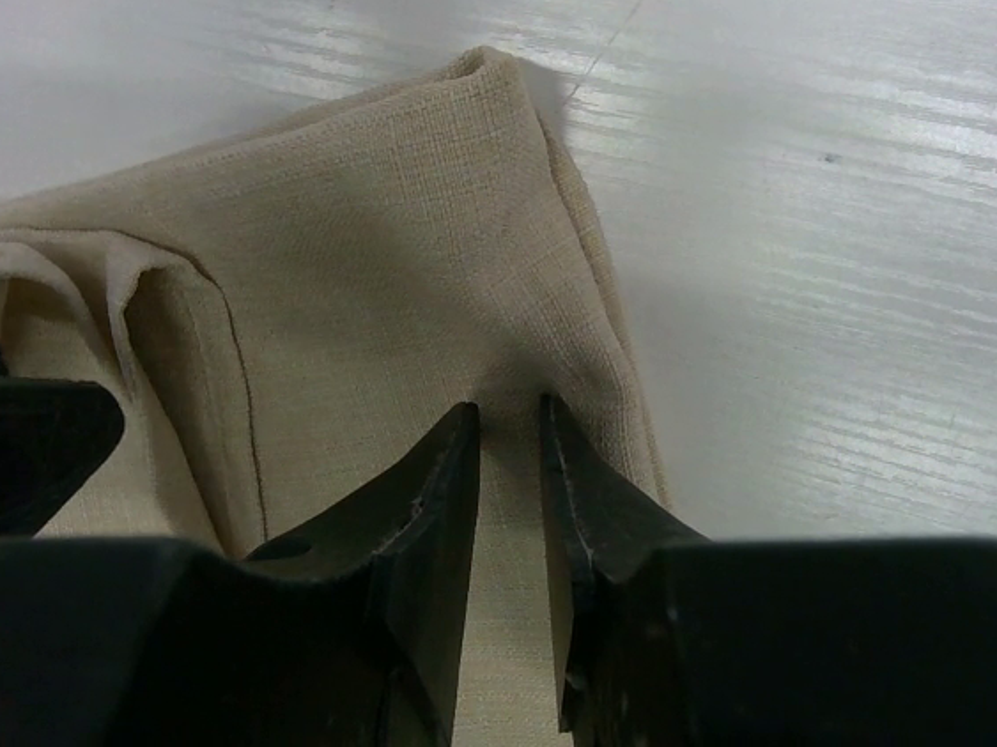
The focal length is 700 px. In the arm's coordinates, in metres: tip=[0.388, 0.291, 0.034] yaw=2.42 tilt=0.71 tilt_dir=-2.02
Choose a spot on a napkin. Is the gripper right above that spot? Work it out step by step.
Napkin: pixel (388, 234)
Spot straight below the gripper: (508, 417)
Gap right in the image ≈ -0.021 m
Gap up in the image ≈ 0.039 m
Image right, in the arm's axes = (cos(yaw), sin(yaw)) = (cos(2.42), sin(2.42)) = (-0.751, 0.661)
Image up, in the arm's axes = (-sin(yaw), cos(yaw)) = (-0.661, -0.751)
Move = gap right × image right + gap up × image up = -0.021 × (-0.751, 0.661) + 0.039 × (-0.661, -0.751) = (-0.010, -0.043) m
New position = tip + move = (0.388, 0.291) + (-0.010, -0.043) = (0.378, 0.248) m
Length of the move = √((-0.010)² + (-0.043)²) = 0.044 m
Lined up (within 0.02 m)? 0.044 ≥ 0.02, so no
